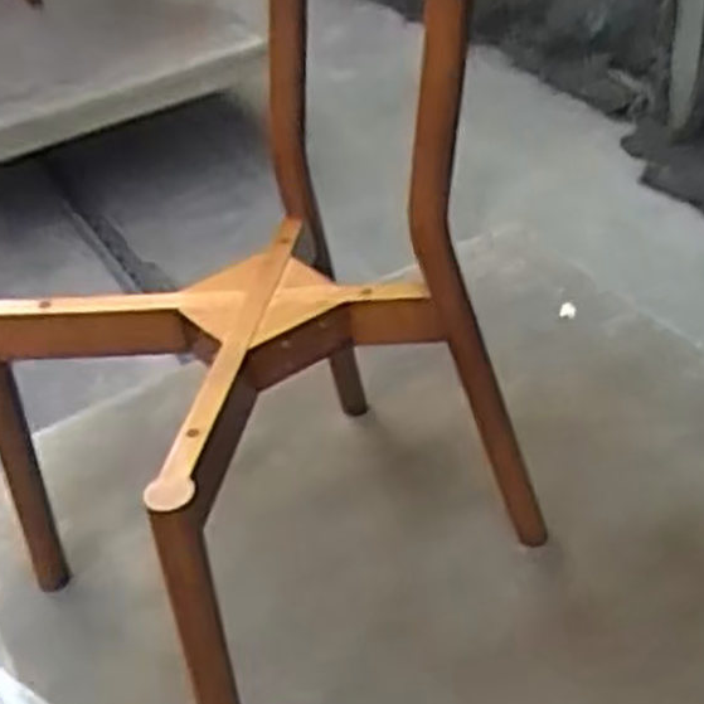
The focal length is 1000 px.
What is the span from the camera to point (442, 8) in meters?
0.78

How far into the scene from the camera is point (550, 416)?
1.44 meters

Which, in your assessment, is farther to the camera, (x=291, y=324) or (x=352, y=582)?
(x=352, y=582)

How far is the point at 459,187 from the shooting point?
2.83 metres

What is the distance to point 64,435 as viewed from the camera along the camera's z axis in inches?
59.13

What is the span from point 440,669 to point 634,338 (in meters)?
0.66

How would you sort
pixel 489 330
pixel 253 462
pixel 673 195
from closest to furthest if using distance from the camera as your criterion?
1. pixel 253 462
2. pixel 489 330
3. pixel 673 195

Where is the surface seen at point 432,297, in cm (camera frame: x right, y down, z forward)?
(8.1, -5.4, 100.9)

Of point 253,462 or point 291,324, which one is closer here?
point 291,324

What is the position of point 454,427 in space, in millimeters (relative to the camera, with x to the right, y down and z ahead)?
(154, 114, 1505)

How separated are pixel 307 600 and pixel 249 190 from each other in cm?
171.0

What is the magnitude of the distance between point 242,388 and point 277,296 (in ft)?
0.40

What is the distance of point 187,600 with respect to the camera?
33.60 inches

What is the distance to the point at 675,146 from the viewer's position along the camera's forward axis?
94.42 inches

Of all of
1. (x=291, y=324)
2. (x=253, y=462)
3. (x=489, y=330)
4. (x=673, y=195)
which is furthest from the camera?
(x=673, y=195)

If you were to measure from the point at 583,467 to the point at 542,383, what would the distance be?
0.18 meters

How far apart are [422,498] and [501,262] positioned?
57.8 cm

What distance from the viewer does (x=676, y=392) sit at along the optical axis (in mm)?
1427

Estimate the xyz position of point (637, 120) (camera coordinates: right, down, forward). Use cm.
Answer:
(77.2, -62.6, 268.5)

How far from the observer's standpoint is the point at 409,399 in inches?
60.48

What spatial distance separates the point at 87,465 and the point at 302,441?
0.31 m

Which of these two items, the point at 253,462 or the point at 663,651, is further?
the point at 253,462

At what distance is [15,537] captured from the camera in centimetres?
137.7
